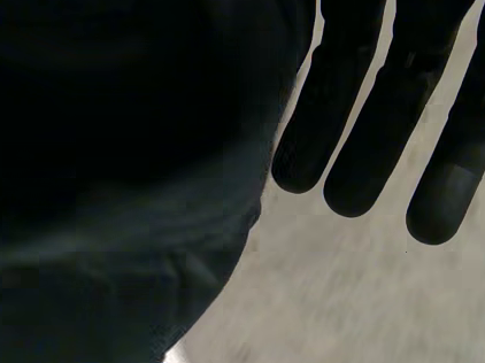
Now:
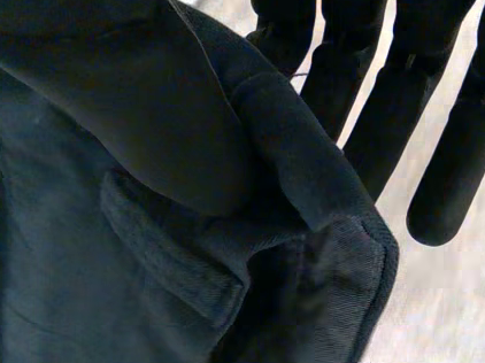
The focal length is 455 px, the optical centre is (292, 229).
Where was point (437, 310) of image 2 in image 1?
[333, 273]
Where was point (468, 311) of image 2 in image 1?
[367, 281]
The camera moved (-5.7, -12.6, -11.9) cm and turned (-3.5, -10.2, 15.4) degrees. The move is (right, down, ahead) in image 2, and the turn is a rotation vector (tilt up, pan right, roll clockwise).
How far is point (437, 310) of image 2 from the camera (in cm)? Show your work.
In image 1: (333, 273)
Lens distortion: small
Corrected for the turn = (333, 273) rotated by (3.5, 10.2, -15.4) degrees = (423, 222)
Shift in y = 222 - 310 = -88 px
Pixels from centre = 222 - 229 = -7 px
Depth = (focal length × move down - pixels from centre × move ahead) / shift = (455 × (-12.6) - (-7) × (-11.9)) / (-88) = (-5733 - 83.3) / (-88) = -5816.3 / (-88) = 66.1 cm
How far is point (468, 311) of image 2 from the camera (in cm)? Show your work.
In image 1: (367, 281)
Lens distortion: small
Corrected for the turn = (367, 281) rotated by (3.5, 10.2, -15.4) degrees = (460, 221)
Shift in y = 221 - 311 = -90 px
Pixels from centre = 221 - 229 = -8 px
Depth = (focal length × move down - pixels from centre × move ahead) / shift = (455 × (-12.6) - (-8) × (-11.9)) / (-90) = (-5733 - 95.2) / (-90) = -5828.2 / (-90) = 64.8 cm
